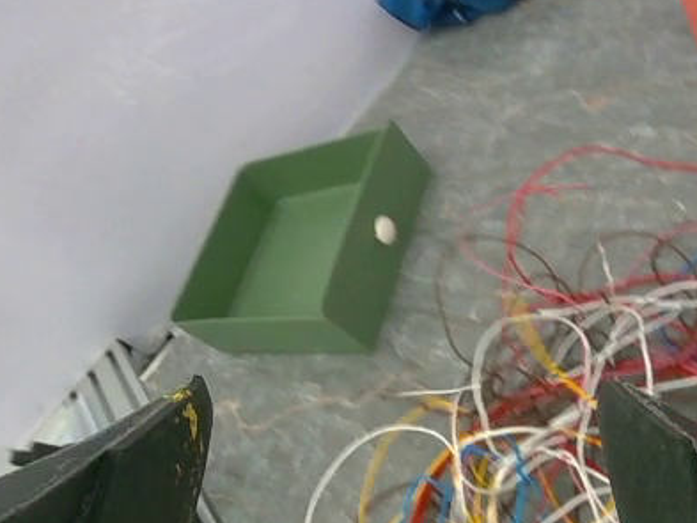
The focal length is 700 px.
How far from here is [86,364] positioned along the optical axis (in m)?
0.783

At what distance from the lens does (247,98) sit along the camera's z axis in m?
0.757

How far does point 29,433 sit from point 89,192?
0.280 metres

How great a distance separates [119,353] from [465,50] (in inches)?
19.01

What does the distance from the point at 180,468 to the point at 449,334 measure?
0.380m

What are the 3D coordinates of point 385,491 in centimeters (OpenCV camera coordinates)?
(2.5, 15.4, 45.3)

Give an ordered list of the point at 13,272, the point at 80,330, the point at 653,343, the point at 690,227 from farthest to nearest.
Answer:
the point at 80,330
the point at 13,272
the point at 690,227
the point at 653,343

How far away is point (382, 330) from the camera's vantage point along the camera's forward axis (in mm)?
541

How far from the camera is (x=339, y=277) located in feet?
1.673

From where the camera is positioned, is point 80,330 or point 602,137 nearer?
point 602,137

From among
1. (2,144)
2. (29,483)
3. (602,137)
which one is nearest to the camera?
(29,483)

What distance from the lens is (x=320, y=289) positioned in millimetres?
612

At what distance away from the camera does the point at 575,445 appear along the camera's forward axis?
352 millimetres

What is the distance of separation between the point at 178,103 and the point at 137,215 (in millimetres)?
123

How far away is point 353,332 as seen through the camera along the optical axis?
1.695 ft

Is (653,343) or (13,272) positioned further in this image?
(13,272)

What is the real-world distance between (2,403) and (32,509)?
2.469 feet

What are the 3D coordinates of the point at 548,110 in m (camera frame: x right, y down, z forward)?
(0.165, -0.123, 0.564)

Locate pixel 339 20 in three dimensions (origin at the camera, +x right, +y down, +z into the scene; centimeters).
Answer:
(-0.8, -26.1, 77.5)

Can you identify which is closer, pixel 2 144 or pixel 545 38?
pixel 545 38

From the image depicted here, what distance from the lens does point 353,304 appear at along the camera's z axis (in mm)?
519

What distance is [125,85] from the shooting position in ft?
2.284

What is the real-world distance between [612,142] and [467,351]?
0.189 meters
